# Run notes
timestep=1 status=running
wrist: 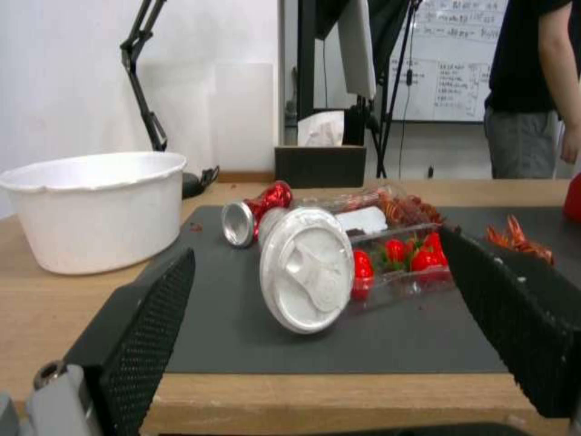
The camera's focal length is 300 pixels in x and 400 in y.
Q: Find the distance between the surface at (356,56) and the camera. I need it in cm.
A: 133.5 centimetres
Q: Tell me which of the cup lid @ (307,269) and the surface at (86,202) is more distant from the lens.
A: The surface at (86,202)
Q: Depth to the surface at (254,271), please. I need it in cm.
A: 40.1 centimetres
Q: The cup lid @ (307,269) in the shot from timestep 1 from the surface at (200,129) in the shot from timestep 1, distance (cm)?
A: 67.2 centimetres
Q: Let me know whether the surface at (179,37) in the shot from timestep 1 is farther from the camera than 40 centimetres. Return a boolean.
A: True
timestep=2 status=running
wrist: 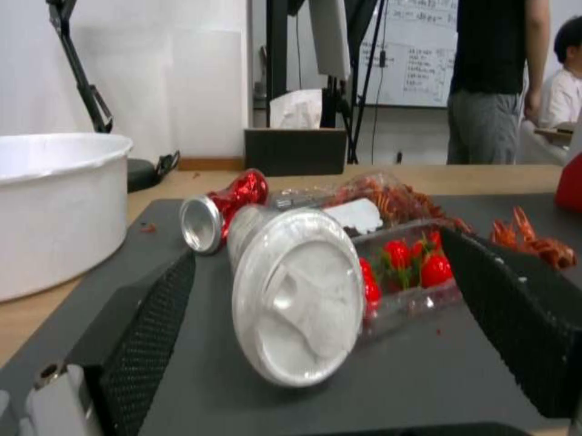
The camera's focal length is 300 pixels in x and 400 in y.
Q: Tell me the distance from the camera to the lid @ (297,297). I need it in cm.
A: 18.2 centimetres
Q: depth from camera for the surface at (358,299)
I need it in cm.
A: 20.2 centimetres
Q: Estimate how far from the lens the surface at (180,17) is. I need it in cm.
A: 67.1 centimetres
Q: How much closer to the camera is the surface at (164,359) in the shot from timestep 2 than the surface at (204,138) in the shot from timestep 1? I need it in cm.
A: 74.9 centimetres
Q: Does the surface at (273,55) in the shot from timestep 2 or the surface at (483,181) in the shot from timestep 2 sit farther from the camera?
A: The surface at (273,55) in the shot from timestep 2
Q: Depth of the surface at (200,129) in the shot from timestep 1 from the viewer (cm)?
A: 83.8 centimetres
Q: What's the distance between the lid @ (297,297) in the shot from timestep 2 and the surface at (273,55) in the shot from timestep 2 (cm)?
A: 76.1 centimetres
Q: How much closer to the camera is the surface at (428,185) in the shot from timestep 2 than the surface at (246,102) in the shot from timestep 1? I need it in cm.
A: 18.5 centimetres
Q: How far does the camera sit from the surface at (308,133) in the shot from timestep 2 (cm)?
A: 65.9 centimetres
